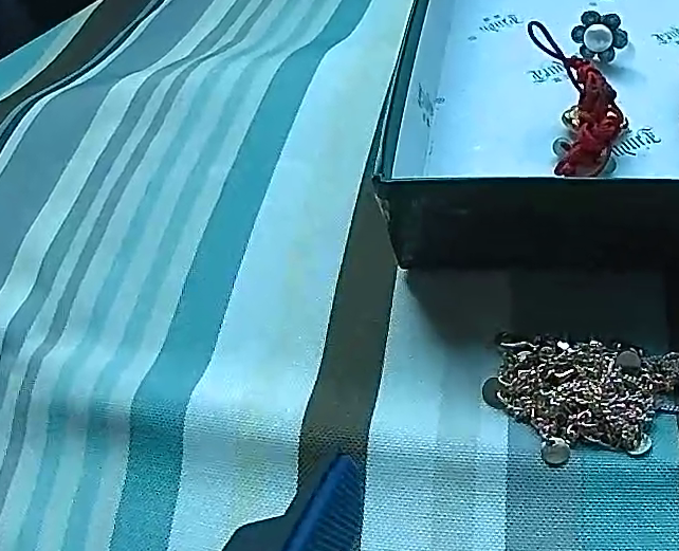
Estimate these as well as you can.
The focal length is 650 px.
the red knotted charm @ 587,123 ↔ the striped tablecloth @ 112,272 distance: 0.162 metres
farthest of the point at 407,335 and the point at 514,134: The point at 514,134
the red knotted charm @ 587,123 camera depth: 0.186 metres
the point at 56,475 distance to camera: 0.170 metres
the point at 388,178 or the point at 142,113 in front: The point at 388,178
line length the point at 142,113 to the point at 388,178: 0.153 metres
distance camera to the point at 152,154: 0.249 metres
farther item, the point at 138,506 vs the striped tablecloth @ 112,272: The striped tablecloth @ 112,272
